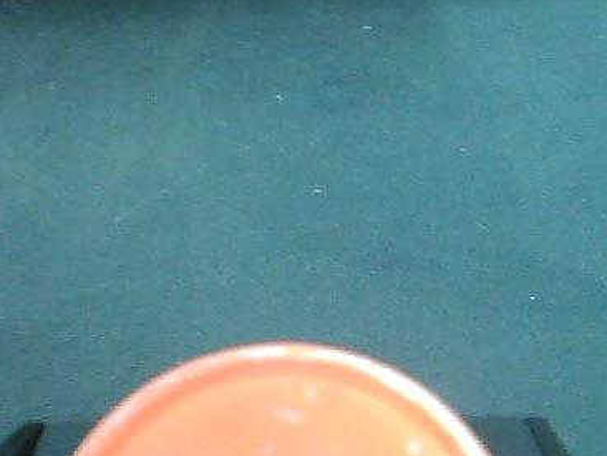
Q1. Which is closer to where the photo was taken from, the spot at pixel (247, 27) or the spot at pixel (55, 155)?
A1. spot at pixel (55, 155)

Q2. Which is closer to where the photo was taken from, the spot at pixel (546, 383) or the spot at pixel (237, 216)?
A2. spot at pixel (546, 383)

Q3. How far is the spot at pixel (80, 208) from where the picture was taken in cm?
A3. 60.0

Q4. Can you tell how far the spot at pixel (591, 286) is from the camera in cm?
A4. 54.7

Q5. What's the range from the camera to the spot at pixel (292, 209) in cm?
A5. 59.6

Q6. I'm wondering how far the spot at pixel (237, 216) is from the spot at pixel (546, 383). (Unit: cm)
A6. 23.7

Q7. Measure the straight-line distance from the spot at pixel (80, 208) to the spot at pixel (247, 27). (Unit: cm)
A7. 25.5

